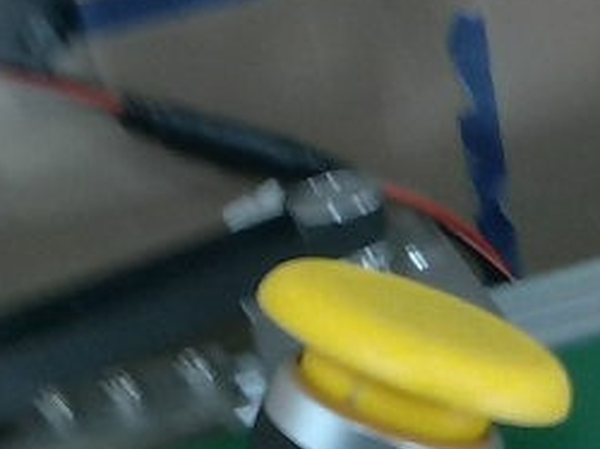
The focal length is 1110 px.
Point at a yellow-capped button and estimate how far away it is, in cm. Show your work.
Position in the image: (409, 358)
Endpoints: (257, 300), (560, 421)
Size in pixels = √((560 − 257)² + (421 − 300)²) = 326 px
Real size ≈ 4.0 cm
Depth = focal length × real size ÷ size in pixels = 1110 × 4.0 ÷ 326 = 13.6 cm
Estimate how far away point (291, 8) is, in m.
0.262
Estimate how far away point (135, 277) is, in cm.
23.5
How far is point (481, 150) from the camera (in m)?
0.277
